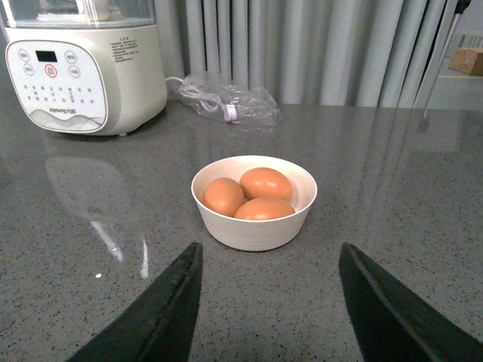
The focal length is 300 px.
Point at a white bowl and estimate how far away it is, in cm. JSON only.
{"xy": [249, 235], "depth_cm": 25.0}
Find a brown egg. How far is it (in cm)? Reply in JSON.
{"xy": [267, 207], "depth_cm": 25.8}
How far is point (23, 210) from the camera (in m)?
0.325
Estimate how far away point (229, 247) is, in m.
0.278
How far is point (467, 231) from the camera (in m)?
0.300
